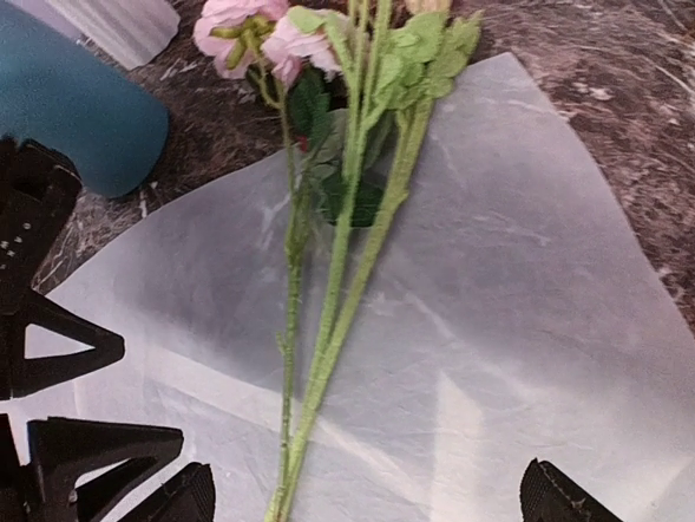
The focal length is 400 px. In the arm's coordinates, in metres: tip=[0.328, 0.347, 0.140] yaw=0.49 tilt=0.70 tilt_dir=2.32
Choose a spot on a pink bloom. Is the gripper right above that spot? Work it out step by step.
Pink bloom: pixel (287, 47)
Spot straight below the gripper: (417, 427)
Gap right in the image: about -0.067 m
Gap up in the image: about 0.226 m
Image right, in the arm's axes = (cos(yaw), sin(yaw)) = (cos(0.49), sin(0.49)) = (0.882, 0.471)
Image up, in the arm's axes = (-sin(yaw), cos(yaw)) = (-0.471, 0.882)
Move = gap right * image right + gap up * image up = -0.067 * (0.882, 0.471) + 0.226 * (-0.471, 0.882) = (-0.166, 0.168) m
Goal = tip + move = (0.328, 0.347) + (-0.166, 0.168) = (0.162, 0.515) m
Length of the move = sqrt((-0.166)^2 + 0.168^2) = 0.236 m
Lined up (within 0.02 m)? 0.236 >= 0.02, so no
